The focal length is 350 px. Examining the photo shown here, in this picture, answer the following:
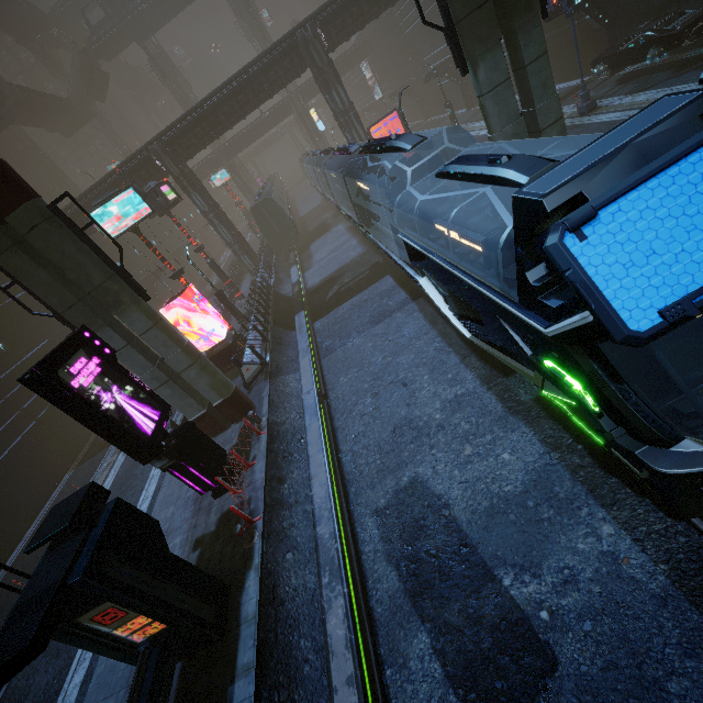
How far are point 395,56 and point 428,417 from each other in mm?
53087

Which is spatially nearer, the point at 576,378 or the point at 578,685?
the point at 576,378

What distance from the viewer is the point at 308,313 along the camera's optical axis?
20906 mm

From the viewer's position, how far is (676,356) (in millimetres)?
4695

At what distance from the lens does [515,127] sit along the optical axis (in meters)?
10.5

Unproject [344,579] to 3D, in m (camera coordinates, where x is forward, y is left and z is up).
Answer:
(7.34, 0.15, -4.76)

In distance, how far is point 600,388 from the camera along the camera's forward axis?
4.16 m

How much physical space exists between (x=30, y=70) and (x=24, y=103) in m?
51.8

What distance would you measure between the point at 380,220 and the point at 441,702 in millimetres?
14695

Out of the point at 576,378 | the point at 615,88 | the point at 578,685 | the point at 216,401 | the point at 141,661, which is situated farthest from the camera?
the point at 615,88

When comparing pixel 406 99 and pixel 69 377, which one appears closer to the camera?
pixel 69 377

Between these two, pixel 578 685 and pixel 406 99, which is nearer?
pixel 578 685

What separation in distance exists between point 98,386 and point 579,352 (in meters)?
10.3

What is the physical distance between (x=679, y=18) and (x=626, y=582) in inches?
907

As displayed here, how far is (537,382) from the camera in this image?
724 centimetres

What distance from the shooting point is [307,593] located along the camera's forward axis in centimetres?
805

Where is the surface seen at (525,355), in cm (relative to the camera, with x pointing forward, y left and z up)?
(552, -273, -6)

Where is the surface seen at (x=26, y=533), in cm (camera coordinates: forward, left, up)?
(1708, 1577, -883)

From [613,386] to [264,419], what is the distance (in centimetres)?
1112

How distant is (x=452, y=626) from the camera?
6398mm

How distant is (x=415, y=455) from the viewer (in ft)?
31.4

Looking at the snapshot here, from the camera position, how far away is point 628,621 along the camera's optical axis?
17.4ft

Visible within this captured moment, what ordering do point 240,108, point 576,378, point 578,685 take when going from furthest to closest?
point 240,108
point 578,685
point 576,378
